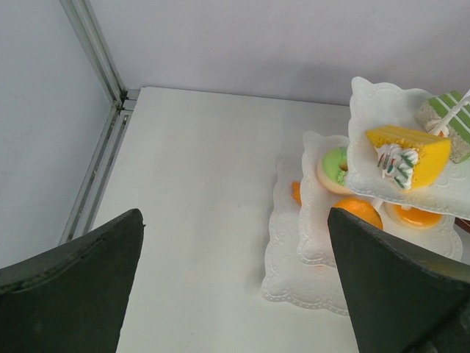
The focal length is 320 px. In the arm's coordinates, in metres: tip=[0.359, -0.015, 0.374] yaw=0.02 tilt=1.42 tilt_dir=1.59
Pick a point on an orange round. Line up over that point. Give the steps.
Orange round: at (358, 206)
Where the gripper would land: (235, 317)
Gap right in the image ≈ 0.146 m
Gap up in the image ≈ 0.101 m
Image right, in the arm's axes = (cos(yaw), sin(yaw)) = (cos(0.02), sin(0.02)) = (1.000, 0.020)
Image up, in the arm's axes = (-sin(yaw), cos(yaw)) = (-0.020, 1.000)
Move = gap right × image right + gap up × image up = 0.146 × (1.000, 0.020) + 0.101 × (-0.020, 1.000) = (0.144, 0.104) m
Target = tip + move = (0.359, -0.015) + (0.144, 0.104) = (0.503, 0.089) m
Distance to move = √(0.144² + 0.104²) = 0.178 m
Lined up before the move (within 0.02 m)? 0.178 ≥ 0.02, so no
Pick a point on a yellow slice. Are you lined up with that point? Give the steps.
Yellow slice: at (431, 145)
Where the gripper would land: (235, 317)
Gap right in the image ≈ 0.156 m
Gap up in the image ≈ 0.088 m
Image right, in the arm's axes = (cos(yaw), sin(yaw)) = (cos(0.02), sin(0.02)) = (1.000, 0.020)
Image up, in the arm's axes = (-sin(yaw), cos(yaw)) = (-0.020, 1.000)
Move = gap right × image right + gap up × image up = 0.156 × (1.000, 0.020) + 0.088 × (-0.020, 1.000) = (0.154, 0.091) m
Target = tip + move = (0.359, -0.015) + (0.154, 0.091) = (0.513, 0.076) m
Distance to move = √(0.154² + 0.091²) = 0.179 m
Lined up (within 0.02 m)? 0.179 ≥ 0.02, so no
